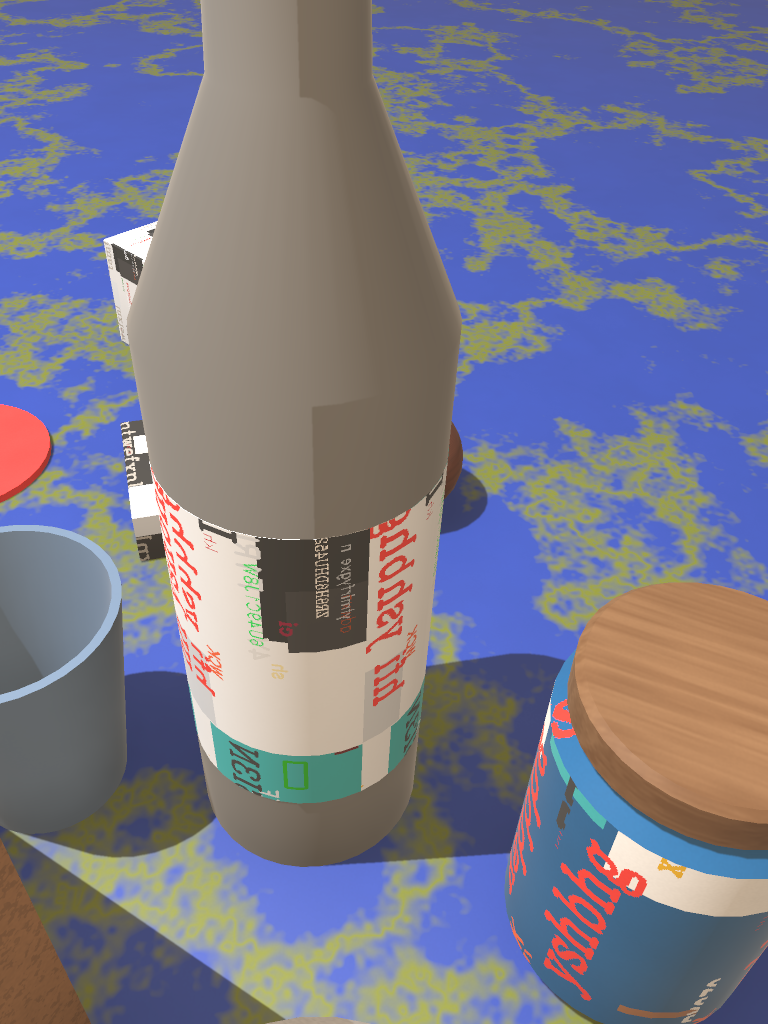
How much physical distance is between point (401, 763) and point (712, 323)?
42.8cm

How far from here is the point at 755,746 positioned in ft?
0.647

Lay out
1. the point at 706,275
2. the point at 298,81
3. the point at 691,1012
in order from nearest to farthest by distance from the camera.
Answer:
the point at 298,81, the point at 691,1012, the point at 706,275

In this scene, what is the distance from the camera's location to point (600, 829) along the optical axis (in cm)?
20.8

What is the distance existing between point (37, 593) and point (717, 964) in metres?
0.237

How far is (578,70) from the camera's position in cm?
104.9

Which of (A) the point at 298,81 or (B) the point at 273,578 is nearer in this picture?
(A) the point at 298,81

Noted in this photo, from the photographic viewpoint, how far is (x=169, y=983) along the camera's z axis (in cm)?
26.7

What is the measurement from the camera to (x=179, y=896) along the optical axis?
0.942 ft

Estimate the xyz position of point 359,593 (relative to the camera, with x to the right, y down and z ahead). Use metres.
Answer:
(-0.006, 0.020, 0.214)

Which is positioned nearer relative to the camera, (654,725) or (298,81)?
(298,81)

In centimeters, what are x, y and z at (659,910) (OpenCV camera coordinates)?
(6.6, 9.5, 21.1)

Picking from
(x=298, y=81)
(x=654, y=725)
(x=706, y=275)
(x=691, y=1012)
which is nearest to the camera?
(x=298, y=81)

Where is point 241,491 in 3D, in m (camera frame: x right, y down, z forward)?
(-0.031, -0.004, 0.190)

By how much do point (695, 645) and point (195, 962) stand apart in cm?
18.0

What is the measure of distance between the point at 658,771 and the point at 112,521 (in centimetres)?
30.3

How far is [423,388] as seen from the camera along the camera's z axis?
0.611ft

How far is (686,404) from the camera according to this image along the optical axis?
516mm

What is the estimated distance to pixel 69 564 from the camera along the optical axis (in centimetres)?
29.5

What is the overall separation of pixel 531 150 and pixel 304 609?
2.419 feet

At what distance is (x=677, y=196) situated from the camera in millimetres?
759

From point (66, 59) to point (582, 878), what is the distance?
42.27 inches

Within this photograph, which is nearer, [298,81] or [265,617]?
[298,81]
